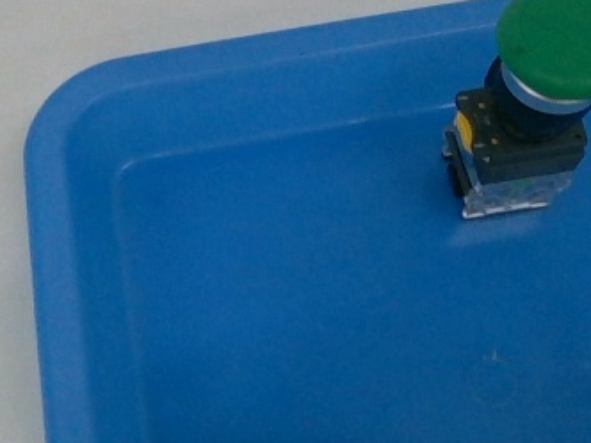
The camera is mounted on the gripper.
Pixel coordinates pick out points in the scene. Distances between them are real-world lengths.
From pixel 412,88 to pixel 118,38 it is 5 in.
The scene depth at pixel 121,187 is 10 in.
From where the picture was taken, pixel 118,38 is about 11 in away.
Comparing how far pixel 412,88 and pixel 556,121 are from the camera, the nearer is pixel 556,121.
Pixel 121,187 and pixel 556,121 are 6 in apart.
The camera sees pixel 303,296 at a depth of 9 in.
